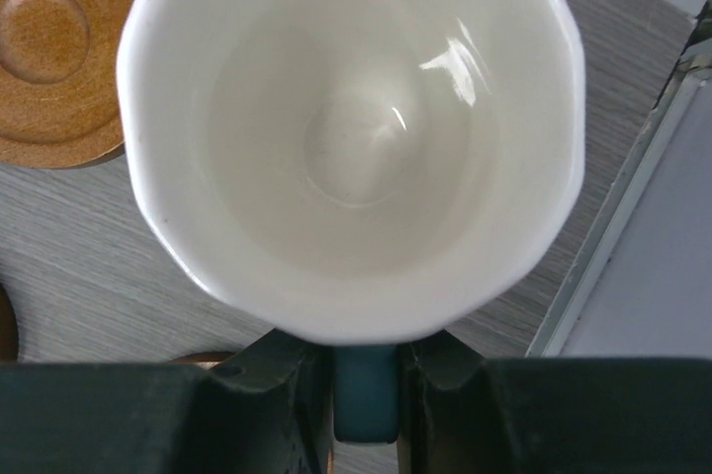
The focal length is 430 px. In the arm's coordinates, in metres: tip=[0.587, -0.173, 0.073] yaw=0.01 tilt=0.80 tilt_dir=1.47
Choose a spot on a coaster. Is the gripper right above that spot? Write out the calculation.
Coaster: at (36, 44)
Where the gripper would land: (361, 294)
Gap right in the image ≈ -0.130 m
Gap up in the image ≈ 0.097 m
Image right, in the arm's axes = (cos(yaw), sin(yaw)) = (cos(0.01), sin(0.01)) = (1.000, 0.010)
Image up, in the arm's axes = (-sin(yaw), cos(yaw)) = (-0.010, 1.000)
Move = gap right × image right + gap up × image up = -0.130 × (1.000, 0.010) + 0.097 × (-0.010, 1.000) = (-0.131, 0.096) m
Goal = tip + move = (0.587, -0.173) + (-0.131, 0.096) = (0.456, -0.077) m
Length of the move = √((-0.131)² + 0.096²) = 0.162 m
Lined up (within 0.02 m)? 0.162 ≥ 0.02, so no
